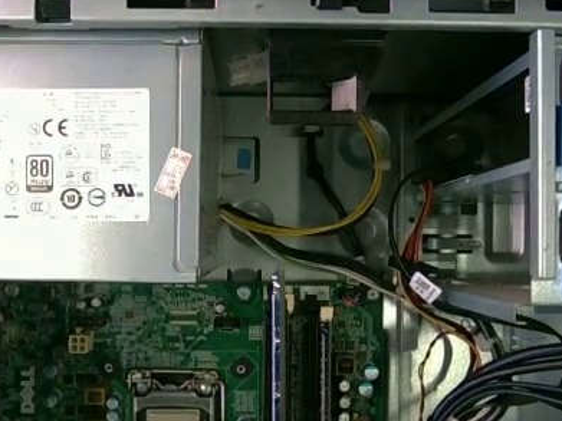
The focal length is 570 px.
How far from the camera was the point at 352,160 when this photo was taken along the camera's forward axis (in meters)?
0.338

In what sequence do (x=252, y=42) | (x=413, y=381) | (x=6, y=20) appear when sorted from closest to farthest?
(x=6, y=20) → (x=252, y=42) → (x=413, y=381)

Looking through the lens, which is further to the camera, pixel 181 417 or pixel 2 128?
pixel 181 417

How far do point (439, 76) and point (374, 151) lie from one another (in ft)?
0.146

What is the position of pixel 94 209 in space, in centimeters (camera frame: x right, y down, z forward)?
(-6.0, 0.0, 17.9)

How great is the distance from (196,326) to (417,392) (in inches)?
5.26

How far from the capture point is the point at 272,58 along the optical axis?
0.187 meters

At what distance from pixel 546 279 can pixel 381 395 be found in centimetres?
16.5

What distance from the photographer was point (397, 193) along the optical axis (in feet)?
1.082

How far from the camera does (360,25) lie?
0.179 meters

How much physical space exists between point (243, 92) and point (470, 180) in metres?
0.145

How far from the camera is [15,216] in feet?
0.582

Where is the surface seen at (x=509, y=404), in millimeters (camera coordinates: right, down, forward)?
(101, 86, 254)

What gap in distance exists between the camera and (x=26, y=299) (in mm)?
313

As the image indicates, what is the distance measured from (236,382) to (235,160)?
0.128 m

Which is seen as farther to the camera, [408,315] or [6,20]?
[408,315]

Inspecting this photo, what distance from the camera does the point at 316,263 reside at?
12.70 inches

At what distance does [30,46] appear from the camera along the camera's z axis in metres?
0.180

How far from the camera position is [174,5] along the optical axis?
6.95 inches

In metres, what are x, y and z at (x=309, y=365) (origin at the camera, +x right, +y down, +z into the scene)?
(0.016, 0.085, 0.311)

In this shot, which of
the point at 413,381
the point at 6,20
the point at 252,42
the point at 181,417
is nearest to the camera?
the point at 6,20

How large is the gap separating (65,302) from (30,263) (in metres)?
0.147
